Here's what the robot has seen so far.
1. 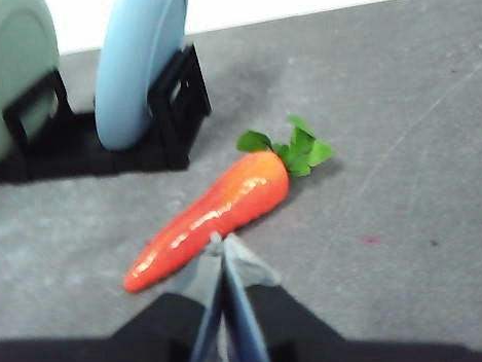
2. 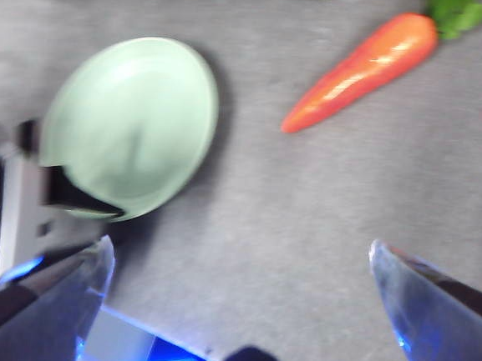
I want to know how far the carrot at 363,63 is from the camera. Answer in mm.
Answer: 307
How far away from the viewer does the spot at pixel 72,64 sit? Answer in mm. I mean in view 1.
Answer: 764
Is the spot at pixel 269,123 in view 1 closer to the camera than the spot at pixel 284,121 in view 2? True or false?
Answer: False.
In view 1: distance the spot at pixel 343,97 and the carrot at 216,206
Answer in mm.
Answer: 222
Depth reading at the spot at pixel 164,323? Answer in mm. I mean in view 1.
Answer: 85
